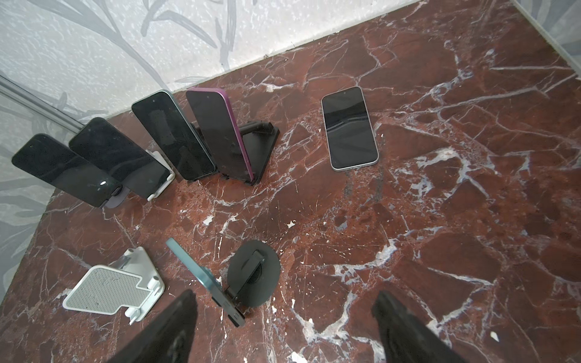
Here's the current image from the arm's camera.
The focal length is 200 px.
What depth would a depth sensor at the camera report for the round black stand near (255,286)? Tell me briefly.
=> Looking through the camera, the round black stand near (255,286) is about 11.7 inches away.
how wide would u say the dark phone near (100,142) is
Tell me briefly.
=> The dark phone near (100,142) is roughly 2.8 inches across.
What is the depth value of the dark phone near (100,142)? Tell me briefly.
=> Relative to the camera, the dark phone near (100,142) sits at a depth of 14.1 inches.
